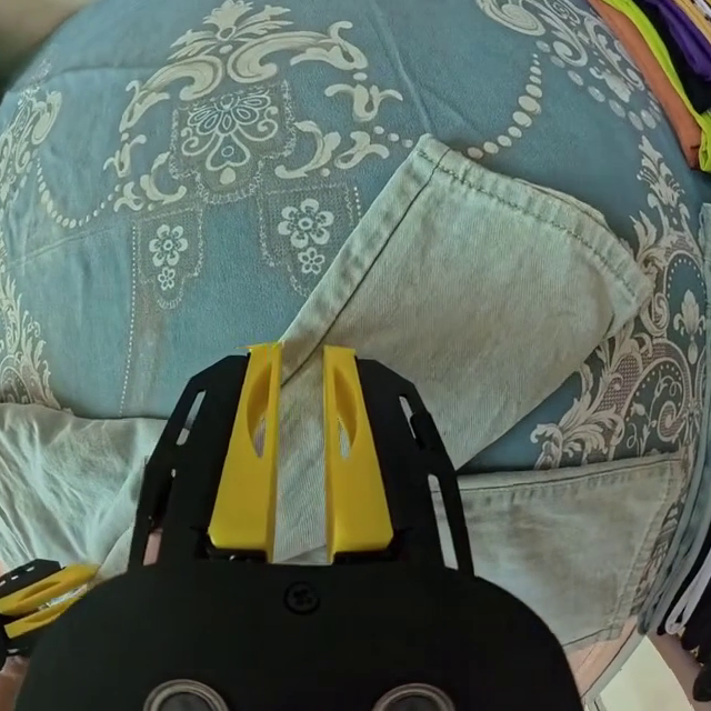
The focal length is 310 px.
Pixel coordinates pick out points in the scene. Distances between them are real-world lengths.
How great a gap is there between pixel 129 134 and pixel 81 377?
244 mm

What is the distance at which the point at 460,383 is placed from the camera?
19.5cm

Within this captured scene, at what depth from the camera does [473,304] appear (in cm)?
19.4

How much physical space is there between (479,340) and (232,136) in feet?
0.787

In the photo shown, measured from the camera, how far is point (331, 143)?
0.197 meters

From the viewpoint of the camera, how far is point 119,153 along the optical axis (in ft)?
0.684

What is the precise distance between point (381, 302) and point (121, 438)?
9.32 inches

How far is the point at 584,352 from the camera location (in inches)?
7.43

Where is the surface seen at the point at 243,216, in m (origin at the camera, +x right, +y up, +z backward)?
(-0.077, 0.100, -0.200)

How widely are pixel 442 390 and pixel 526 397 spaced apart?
5.8cm

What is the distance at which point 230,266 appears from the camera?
0.200 metres

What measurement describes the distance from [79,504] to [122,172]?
336 millimetres

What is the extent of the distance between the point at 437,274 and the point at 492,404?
90 millimetres

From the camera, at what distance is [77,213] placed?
213 millimetres

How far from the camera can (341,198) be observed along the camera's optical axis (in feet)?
0.642

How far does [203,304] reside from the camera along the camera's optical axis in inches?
7.96

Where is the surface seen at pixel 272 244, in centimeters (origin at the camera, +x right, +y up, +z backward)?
(-5.4, 7.5, -19.8)

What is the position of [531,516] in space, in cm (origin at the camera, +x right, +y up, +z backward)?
(13.0, -11.2, -19.1)
